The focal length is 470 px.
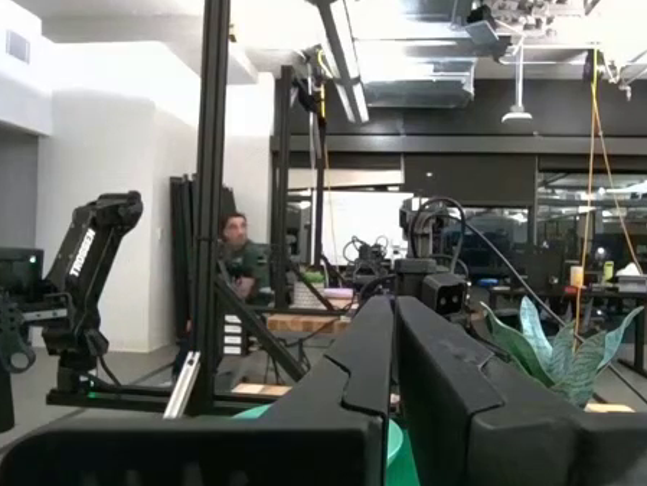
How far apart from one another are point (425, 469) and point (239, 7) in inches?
167.74

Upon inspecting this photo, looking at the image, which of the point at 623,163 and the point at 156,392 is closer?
the point at 156,392

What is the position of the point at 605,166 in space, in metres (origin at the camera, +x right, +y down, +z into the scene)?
(2.863, -0.774, 4.517)

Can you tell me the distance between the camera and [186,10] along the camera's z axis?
3819mm

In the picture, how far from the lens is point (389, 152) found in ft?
16.064

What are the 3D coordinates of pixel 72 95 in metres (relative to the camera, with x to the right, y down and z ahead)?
(-2.215, -1.307, 4.304)

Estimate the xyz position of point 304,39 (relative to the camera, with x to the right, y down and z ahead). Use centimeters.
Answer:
(-15.9, -183.6, 424.0)

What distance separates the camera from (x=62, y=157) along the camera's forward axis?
4.330 meters

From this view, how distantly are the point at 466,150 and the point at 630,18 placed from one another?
69.98 inches

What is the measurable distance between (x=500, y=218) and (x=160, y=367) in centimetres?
347.8

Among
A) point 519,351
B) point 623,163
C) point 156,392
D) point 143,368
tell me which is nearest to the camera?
point 519,351

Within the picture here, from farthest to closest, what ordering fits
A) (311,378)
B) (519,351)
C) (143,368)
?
(143,368) → (519,351) → (311,378)

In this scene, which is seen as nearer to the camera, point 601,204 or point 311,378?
point 311,378

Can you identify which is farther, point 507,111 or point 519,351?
point 507,111

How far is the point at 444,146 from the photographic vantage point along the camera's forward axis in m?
4.784

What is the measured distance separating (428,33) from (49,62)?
3360 millimetres

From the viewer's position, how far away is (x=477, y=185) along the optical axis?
473.8cm

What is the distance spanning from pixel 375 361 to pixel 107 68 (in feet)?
15.885

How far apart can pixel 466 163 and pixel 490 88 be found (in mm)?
810

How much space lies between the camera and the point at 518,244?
455.1 cm

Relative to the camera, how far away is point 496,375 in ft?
0.215

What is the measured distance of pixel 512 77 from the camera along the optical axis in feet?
15.146

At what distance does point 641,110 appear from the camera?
4.458 metres
